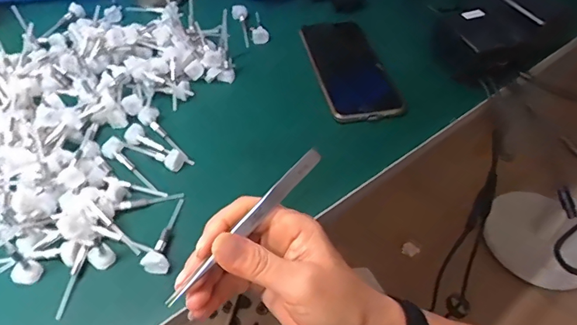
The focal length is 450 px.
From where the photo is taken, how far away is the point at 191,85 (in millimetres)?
479

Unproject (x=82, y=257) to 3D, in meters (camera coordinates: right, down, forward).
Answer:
(-0.154, 0.071, 0.339)

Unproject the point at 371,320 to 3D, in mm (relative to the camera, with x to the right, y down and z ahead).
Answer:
(52, 99, 285)

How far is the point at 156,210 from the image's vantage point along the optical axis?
0.37 m

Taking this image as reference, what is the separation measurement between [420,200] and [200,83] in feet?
2.40

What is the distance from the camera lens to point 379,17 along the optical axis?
21.87 inches

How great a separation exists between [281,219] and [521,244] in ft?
3.86

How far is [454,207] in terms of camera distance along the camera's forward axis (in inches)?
41.56

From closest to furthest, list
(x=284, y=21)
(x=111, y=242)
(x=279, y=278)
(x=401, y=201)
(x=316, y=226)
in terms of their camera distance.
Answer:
(x=279, y=278) < (x=316, y=226) < (x=111, y=242) < (x=284, y=21) < (x=401, y=201)

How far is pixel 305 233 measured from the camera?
0.29 meters

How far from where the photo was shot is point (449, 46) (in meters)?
0.49

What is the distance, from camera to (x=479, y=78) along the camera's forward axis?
483 mm

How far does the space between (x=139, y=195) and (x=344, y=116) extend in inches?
8.16

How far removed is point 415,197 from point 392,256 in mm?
175

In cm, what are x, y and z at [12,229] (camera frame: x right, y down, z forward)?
(-20.2, 4.9, 33.3)

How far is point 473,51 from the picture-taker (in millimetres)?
466

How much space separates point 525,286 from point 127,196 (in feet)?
3.42

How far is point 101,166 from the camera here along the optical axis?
15.52 inches

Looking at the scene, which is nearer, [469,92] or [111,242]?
[111,242]

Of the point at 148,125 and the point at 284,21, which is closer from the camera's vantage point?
the point at 148,125

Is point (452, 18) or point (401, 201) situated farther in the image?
point (401, 201)

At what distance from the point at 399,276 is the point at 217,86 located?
0.85 metres

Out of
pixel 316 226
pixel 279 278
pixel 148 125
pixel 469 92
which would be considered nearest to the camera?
pixel 279 278
